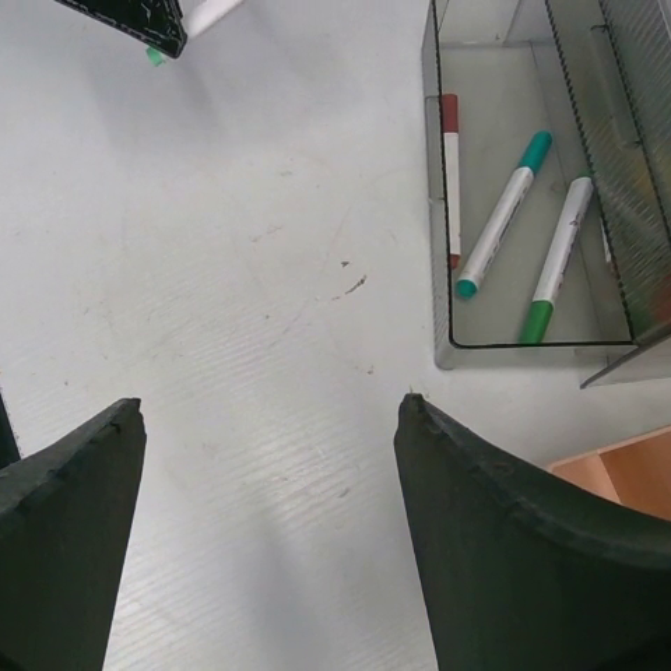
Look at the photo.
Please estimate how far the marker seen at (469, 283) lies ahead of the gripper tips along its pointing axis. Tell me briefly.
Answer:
Looks like 18.0 centimetres.
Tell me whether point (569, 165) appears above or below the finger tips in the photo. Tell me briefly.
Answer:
Point (569, 165) appears above the finger tips in the photo.
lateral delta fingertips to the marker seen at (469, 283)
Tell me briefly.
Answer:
Looks like 11.9 centimetres right.
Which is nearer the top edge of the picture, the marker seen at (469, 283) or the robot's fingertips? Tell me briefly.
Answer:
The marker seen at (469, 283) is closer to the top edge than the robot's fingertips.
